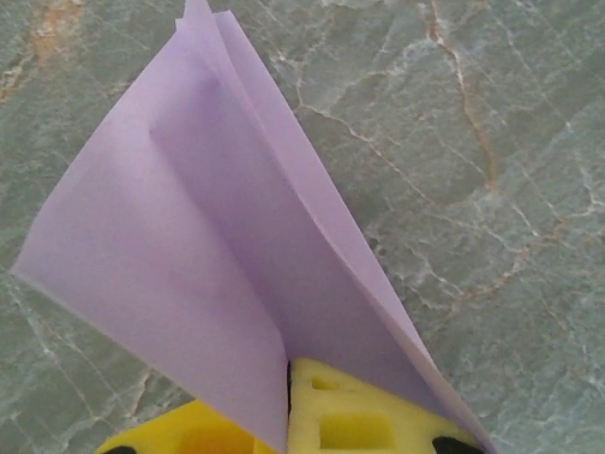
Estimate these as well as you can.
the spot at (x=57, y=428) distance to camera ... 10.2 centimetres.
viewer distance to the spot at (x=352, y=416) ... 7.2 centimetres.
nearer the camera, the spot at (x=431, y=414) or the spot at (x=552, y=222) ... The spot at (x=431, y=414).
lens-to-spot at (x=565, y=4) distance ... 9.9 centimetres.
the spot at (x=520, y=207) depth from viewpoint ... 9.8 centimetres.
